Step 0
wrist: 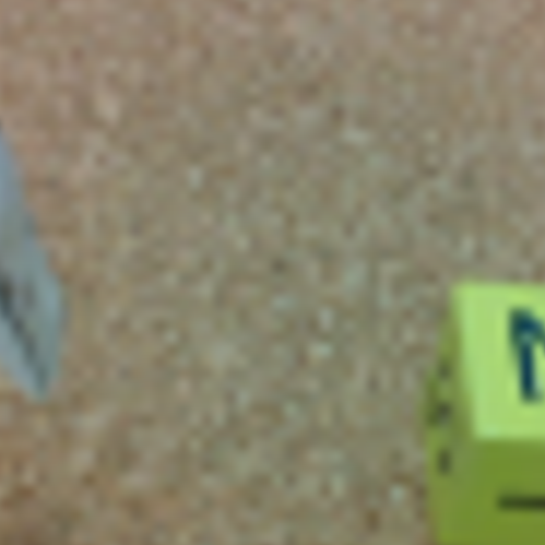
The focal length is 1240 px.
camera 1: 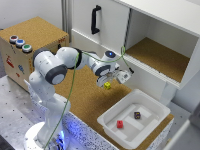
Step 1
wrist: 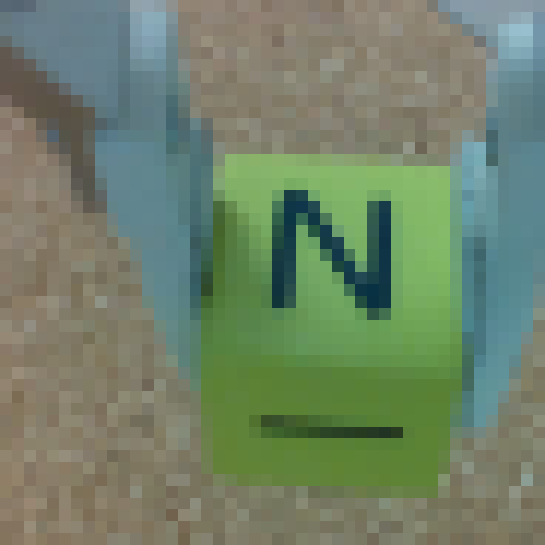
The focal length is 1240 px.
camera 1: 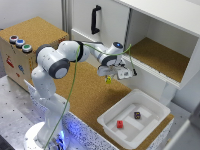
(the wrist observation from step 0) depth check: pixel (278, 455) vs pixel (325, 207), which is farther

Pixel (325, 207)

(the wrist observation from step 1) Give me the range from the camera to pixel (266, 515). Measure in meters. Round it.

0.26m

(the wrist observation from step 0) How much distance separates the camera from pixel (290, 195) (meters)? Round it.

0.27m

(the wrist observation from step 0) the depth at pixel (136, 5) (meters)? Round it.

0.31m

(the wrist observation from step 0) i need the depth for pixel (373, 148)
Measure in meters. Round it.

0.29m

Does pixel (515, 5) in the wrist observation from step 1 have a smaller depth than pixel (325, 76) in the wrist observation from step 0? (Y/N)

N

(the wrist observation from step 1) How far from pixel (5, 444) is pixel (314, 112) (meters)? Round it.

0.12m

